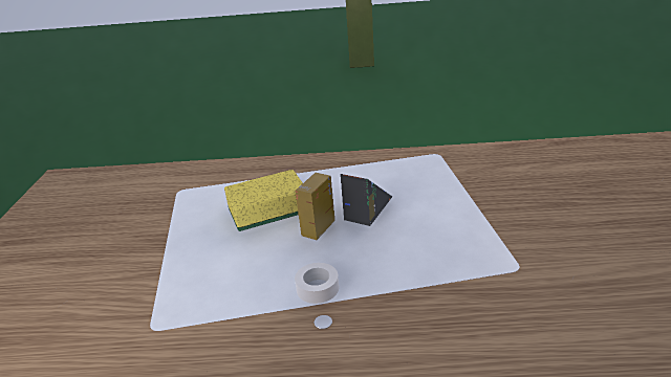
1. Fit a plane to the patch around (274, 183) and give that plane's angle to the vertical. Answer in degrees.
90 degrees
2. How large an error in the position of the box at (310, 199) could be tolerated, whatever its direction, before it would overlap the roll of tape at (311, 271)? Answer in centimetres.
7.0 cm
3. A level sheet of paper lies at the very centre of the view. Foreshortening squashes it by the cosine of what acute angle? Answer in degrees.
59 degrees
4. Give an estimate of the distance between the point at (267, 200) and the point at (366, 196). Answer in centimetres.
14.2 cm
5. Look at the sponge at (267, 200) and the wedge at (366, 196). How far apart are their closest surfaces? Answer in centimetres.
5.7 cm
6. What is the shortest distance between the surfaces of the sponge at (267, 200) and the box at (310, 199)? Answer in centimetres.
2.2 cm
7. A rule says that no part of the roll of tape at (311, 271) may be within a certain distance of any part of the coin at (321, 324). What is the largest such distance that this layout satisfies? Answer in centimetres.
2.1 cm
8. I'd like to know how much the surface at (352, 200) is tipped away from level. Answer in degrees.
90 degrees
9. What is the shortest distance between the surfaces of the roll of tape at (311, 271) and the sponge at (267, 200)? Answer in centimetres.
13.6 cm
